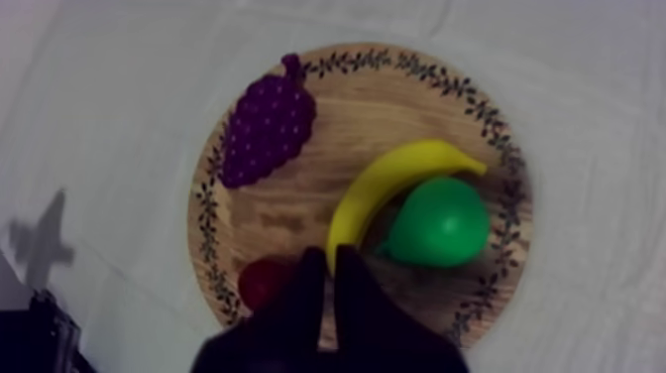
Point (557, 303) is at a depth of 271 mm.
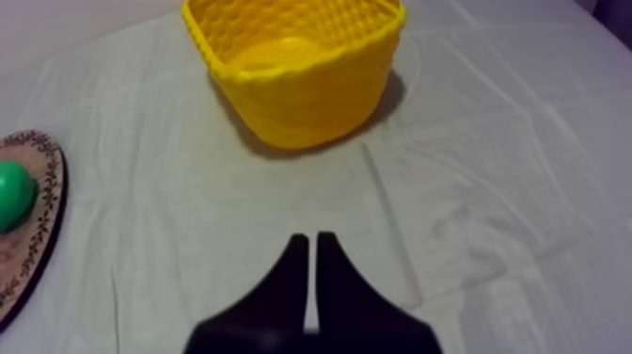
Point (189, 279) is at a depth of 269 mm.
